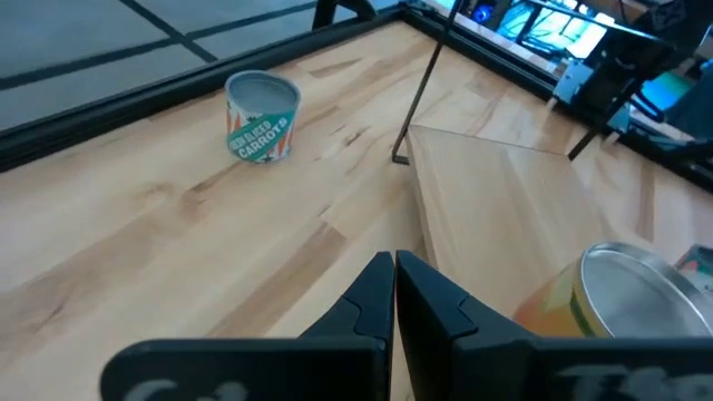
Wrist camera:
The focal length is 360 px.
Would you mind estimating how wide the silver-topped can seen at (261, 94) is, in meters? 0.057 m
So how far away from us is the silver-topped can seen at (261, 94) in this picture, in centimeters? 32.4 cm
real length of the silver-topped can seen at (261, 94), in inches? 3.3 in
